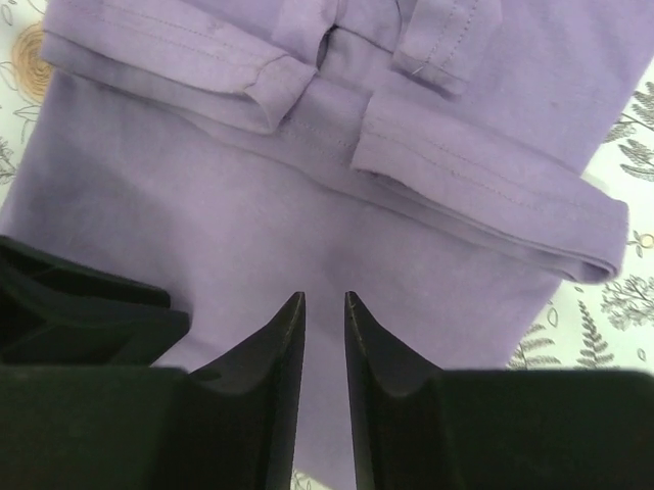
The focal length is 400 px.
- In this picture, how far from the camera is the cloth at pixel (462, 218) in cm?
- 15.7 cm
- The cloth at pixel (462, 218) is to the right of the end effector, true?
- yep
